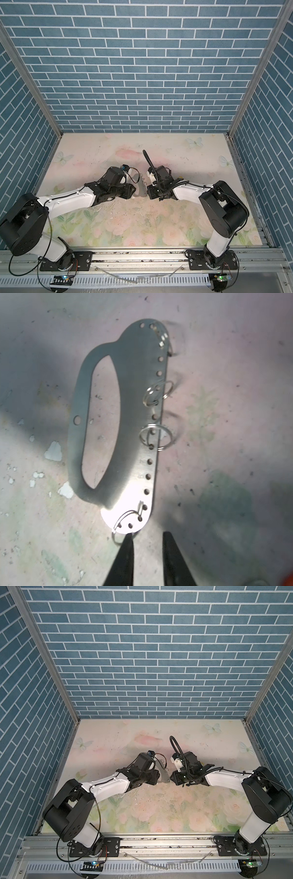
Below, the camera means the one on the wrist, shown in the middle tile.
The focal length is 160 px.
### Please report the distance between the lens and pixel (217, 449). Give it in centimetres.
10.6

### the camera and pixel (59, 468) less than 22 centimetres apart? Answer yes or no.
Yes

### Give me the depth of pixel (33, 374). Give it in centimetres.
16.9

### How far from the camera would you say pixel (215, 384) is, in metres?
0.111

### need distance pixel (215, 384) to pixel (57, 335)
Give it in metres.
0.154

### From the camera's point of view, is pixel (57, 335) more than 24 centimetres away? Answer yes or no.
No

